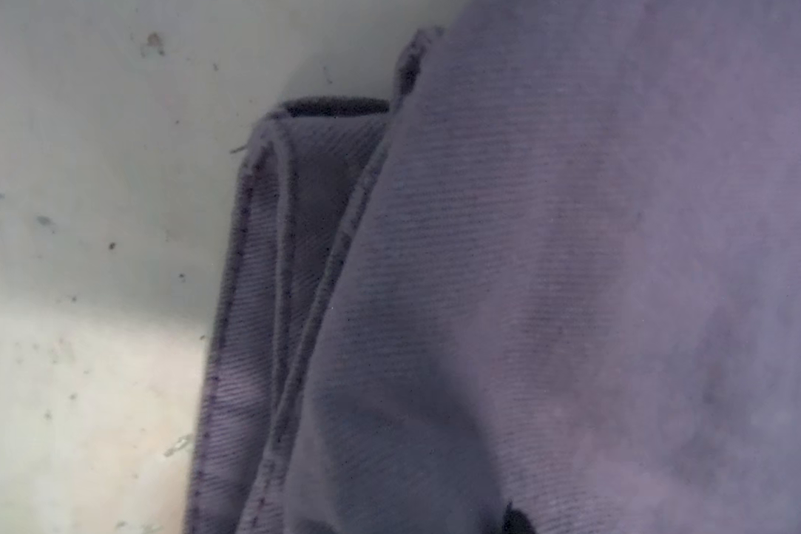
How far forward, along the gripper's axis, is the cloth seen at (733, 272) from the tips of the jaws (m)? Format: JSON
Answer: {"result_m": 0.036}
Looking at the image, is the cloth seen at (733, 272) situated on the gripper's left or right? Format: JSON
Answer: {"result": "right"}
